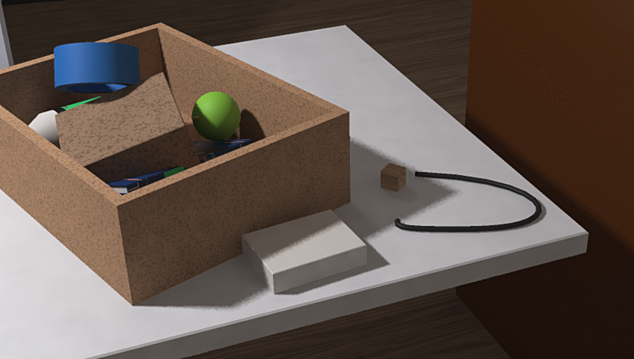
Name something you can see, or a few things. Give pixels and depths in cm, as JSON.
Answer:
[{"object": "box", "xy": [128, 132], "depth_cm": 106.7}]

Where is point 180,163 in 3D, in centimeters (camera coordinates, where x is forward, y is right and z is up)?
(107.1, -15.6, 1.8)

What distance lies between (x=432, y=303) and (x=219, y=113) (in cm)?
100.9

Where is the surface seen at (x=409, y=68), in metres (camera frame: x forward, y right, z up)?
(3.133, 0.309, 0.371)

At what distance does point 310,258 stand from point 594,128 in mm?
655

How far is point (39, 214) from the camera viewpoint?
42.79 inches

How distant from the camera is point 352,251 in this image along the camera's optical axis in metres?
0.99

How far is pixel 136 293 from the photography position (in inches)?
37.61

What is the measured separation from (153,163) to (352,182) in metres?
0.25

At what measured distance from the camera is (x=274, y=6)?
145.82 inches

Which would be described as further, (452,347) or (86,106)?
(452,347)

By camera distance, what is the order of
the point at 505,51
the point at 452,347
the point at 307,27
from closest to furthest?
the point at 505,51
the point at 452,347
the point at 307,27

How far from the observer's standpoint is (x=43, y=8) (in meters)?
3.76

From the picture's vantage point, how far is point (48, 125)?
3.897ft

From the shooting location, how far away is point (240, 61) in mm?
1199

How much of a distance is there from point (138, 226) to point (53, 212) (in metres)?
0.17

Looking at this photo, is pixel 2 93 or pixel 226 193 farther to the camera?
pixel 2 93

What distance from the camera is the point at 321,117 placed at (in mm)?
1053
